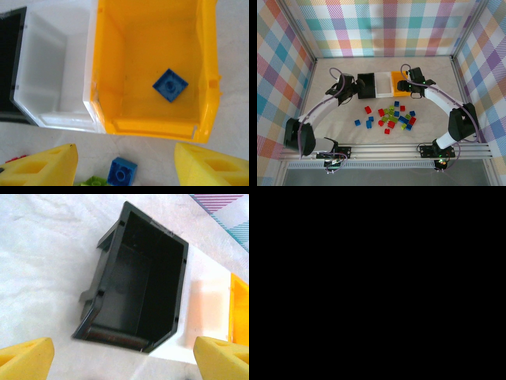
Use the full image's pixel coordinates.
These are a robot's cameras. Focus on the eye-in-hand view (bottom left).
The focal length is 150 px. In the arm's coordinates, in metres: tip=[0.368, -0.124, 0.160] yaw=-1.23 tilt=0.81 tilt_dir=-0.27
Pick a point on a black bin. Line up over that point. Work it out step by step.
Black bin: at (128, 287)
Going straight down, the gripper lands at: (80, 331)
Gap right in the picture ~ 0.090 m
Gap up in the picture ~ 0.067 m
Picture right, in the arm's axes = (cos(yaw), sin(yaw)) = (cos(-1.23), sin(-1.23)) = (0.334, -0.942)
Picture up, in the arm's axes = (-sin(yaw), cos(yaw)) = (0.942, 0.334)
Move = gap right * picture right + gap up * picture up = 0.090 * (0.334, -0.942) + 0.067 * (0.942, 0.334) = (0.093, -0.062) m
New position = tip + move = (0.368, -0.124) + (0.093, -0.062) = (0.461, -0.186) m
Distance to move = sqrt(0.093**2 + (-0.062)**2) = 0.112 m
Lined up already (within 0.02 m)? 0.112 >= 0.02, so no
